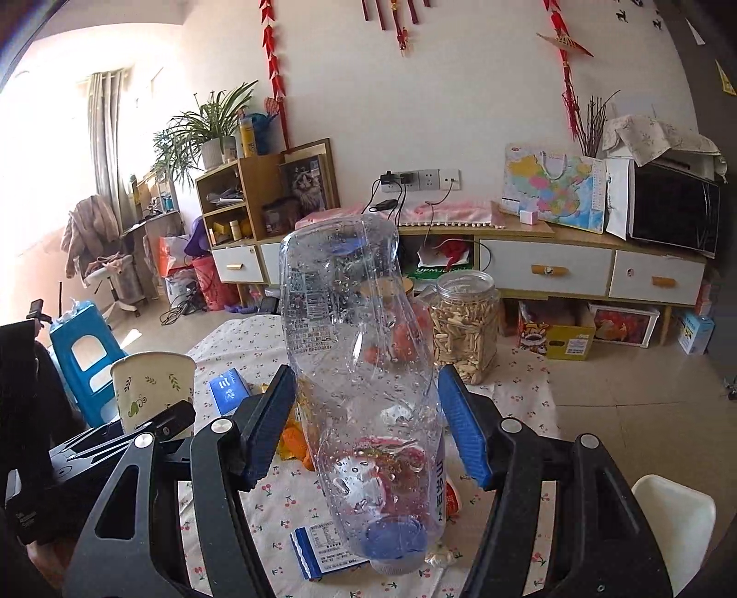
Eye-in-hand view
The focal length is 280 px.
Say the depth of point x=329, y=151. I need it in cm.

~117.5 cm.

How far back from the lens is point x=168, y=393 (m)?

~0.158 m.

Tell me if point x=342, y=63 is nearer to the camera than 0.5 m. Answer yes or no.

No.

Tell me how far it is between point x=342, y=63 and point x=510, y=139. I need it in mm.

~797 mm.

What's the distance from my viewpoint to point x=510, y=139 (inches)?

~33.7 in.

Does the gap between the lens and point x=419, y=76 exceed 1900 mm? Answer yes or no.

No.

